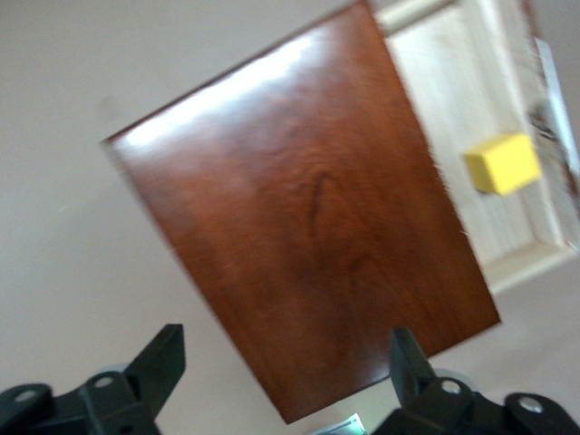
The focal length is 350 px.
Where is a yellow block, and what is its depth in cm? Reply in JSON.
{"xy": [502, 163], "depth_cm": 36.9}
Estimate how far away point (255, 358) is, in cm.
35.9
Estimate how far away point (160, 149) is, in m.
0.307
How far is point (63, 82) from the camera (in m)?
0.482
